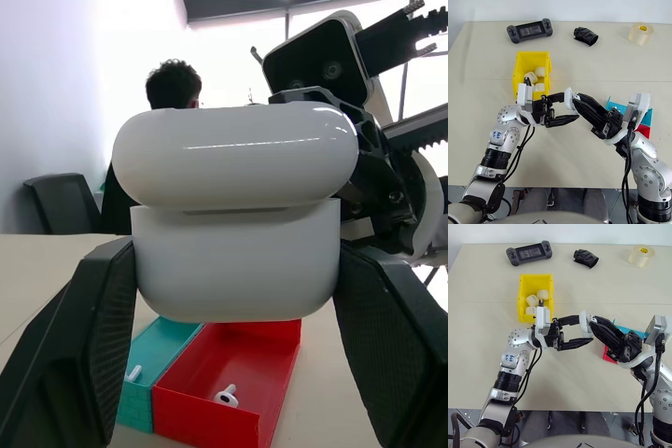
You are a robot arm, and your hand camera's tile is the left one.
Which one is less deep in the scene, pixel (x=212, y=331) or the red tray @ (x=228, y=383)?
the red tray @ (x=228, y=383)
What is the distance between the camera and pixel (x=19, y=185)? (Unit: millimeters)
988 millimeters
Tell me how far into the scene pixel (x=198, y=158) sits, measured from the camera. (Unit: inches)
2.9 inches
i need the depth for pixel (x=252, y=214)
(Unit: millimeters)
85 millimeters
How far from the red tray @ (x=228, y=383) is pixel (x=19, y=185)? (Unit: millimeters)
923 millimeters
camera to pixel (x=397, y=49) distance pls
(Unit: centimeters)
15.3 centimeters
